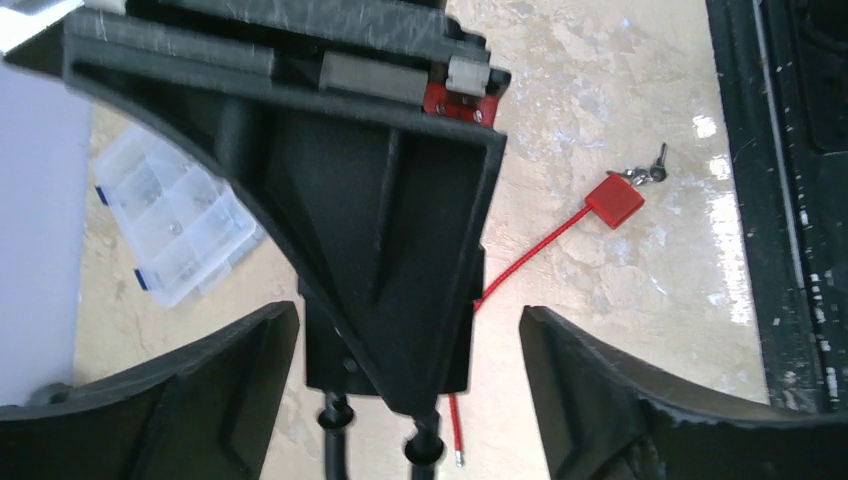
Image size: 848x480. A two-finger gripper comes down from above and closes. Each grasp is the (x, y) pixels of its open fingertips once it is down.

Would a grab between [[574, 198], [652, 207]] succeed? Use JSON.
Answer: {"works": true}

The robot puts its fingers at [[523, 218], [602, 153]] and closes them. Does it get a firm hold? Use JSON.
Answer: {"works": false, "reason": "misses"}

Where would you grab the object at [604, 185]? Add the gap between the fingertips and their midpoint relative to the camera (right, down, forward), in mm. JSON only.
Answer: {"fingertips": [[575, 185], [632, 240]], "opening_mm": 63, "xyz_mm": [141, -24, 349]}

